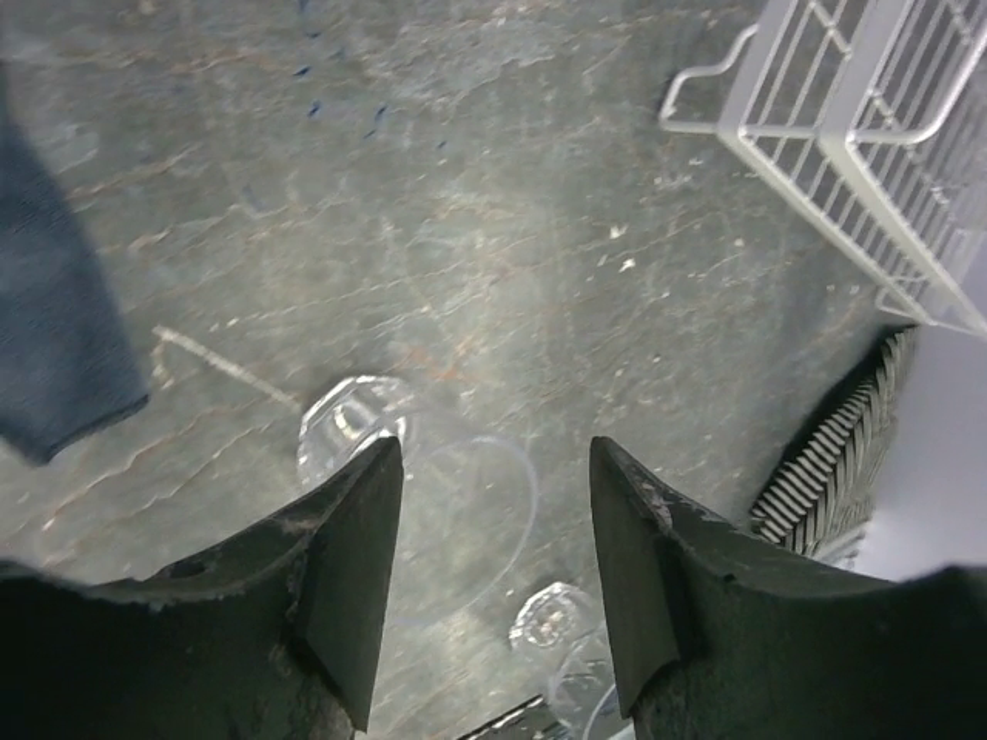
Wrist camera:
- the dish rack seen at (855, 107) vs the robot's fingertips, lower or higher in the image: higher
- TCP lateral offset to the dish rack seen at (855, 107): 6 in right
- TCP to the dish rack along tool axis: 7 in
